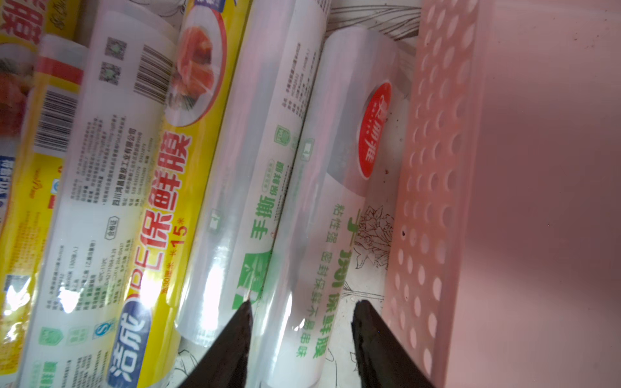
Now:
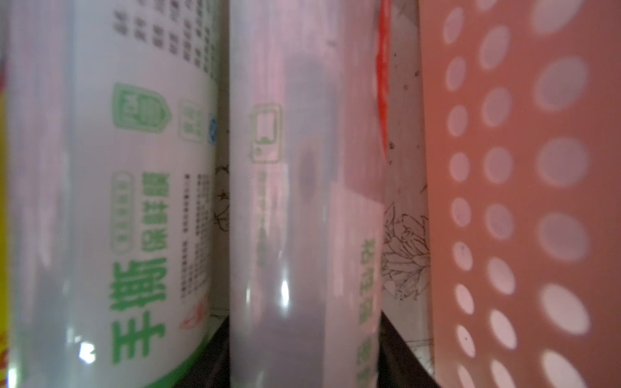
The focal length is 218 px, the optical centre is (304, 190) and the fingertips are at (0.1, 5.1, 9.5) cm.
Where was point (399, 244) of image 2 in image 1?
[381, 232]
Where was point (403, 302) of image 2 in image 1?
[378, 269]
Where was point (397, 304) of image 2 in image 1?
[374, 269]
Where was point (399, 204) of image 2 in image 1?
[385, 207]
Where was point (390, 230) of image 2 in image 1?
[377, 222]
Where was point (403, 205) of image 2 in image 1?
[387, 209]
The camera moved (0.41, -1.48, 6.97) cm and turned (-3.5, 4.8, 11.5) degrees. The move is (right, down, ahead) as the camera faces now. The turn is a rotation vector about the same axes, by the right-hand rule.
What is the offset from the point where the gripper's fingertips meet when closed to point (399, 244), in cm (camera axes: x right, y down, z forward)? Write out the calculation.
Same point in image 1: (381, 232)
Lens distortion: small
Without the rotation = (381, 232) rotated by (3.5, -4.8, -11.5) degrees = (366, 204)
Parallax in y = 204 - 244 = -40 px
Pixels from centre = 204 - 190 = 14 px
Depth = (focal length * move down - pixels from centre * move ahead) / parallax = (218 * (-1.48) - 14 * 6.97) / (-40) = (-322.64 - 97.58) / (-40) = -420.22 / (-40) = 10.5 cm
Right of the camera ~ 4.6 cm
Down from the camera ~ 2.4 cm
From the fingertips = (right, down, depth) - fingertips = (4.6, 2.4, 10.5) - (0.1, 5.1, 9.5) = (4.5, -2.7, 1.0) cm
Between the fingers? no
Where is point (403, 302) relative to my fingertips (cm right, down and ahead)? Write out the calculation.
Same point in image 1: (378, 269)
Lens distortion: small
Without the rotation = (378, 269) rotated by (3.5, -4.8, -11.5) degrees = (369, 239)
Parallax in y = 239 - 302 = -63 px
Pixels from centre = 239 - 190 = 49 px
Depth = (focal length * move down - pixels from centre * move ahead) / parallax = (218 * (-1.48) - 49 * 6.97) / (-63) = (-322.64 - 341.53) / (-63) = -664.17 / (-63) = 10.5 cm
Right of the camera ~ 4.8 cm
Down from the camera ~ 5.1 cm
From the fingertips = (right, down, depth) - fingertips = (4.8, 5.1, 10.5) - (0.1, 5.1, 9.5) = (4.7, 0.0, 1.0) cm
Between the fingers? maybe
